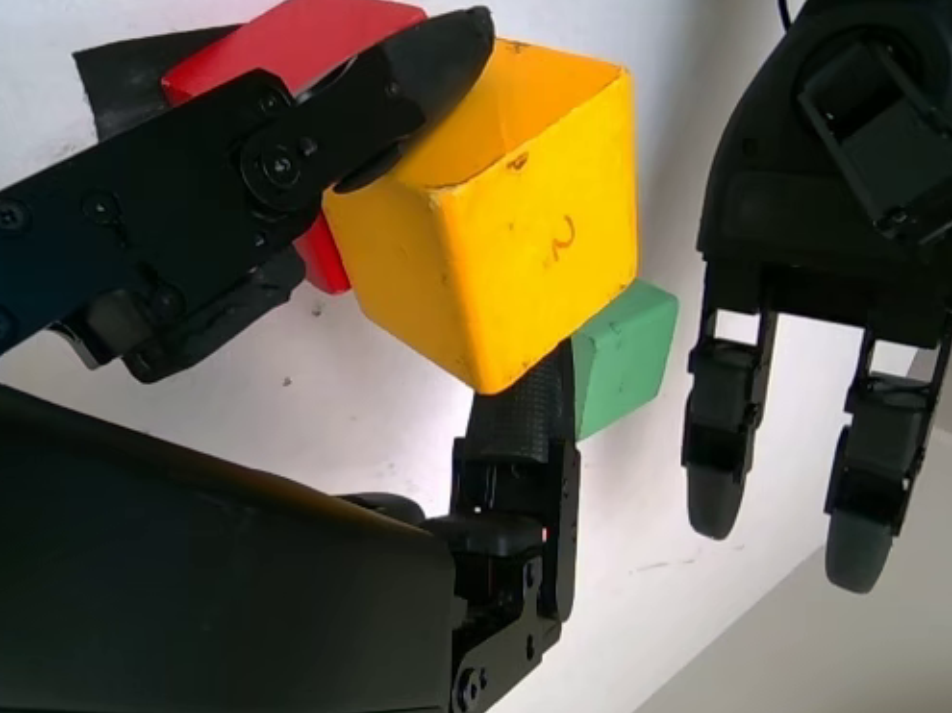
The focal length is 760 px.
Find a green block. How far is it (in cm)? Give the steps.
Pixel: (624, 344)
Edges: (599, 430), (636, 281)
Size in pixels = √((636 − 599)² + (430 − 281)²) = 154 px
Real size ≈ 5.8 cm
Depth = focal length × real size ÷ size in pixels = 760 × 5.8 ÷ 154 = 28.6 cm
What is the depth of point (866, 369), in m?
0.263
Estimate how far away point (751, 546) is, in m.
0.688
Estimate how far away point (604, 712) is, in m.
0.640
